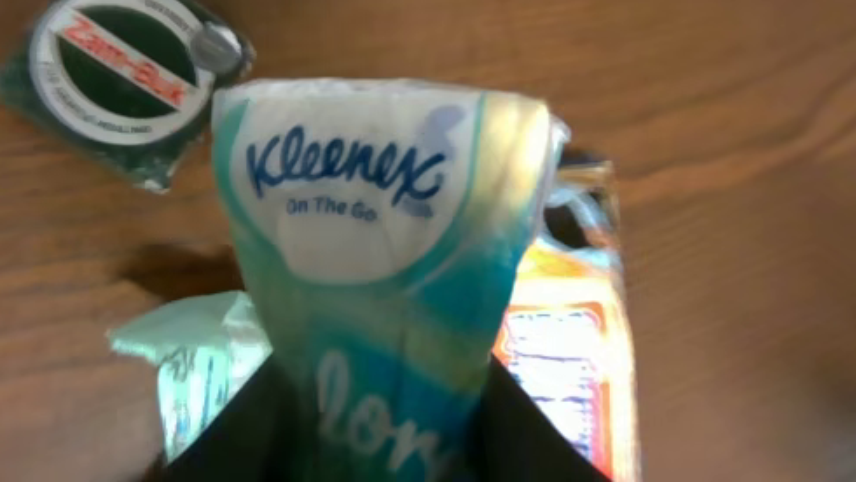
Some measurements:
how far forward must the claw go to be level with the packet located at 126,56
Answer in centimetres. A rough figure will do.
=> Roughly 11 cm
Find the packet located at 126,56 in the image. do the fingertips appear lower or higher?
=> Lower
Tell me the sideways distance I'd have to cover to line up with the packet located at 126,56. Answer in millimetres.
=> Left 80 mm
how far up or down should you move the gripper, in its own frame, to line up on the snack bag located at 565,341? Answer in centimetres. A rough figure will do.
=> Down 6 cm
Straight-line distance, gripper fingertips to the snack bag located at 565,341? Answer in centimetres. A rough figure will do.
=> Roughly 12 cm
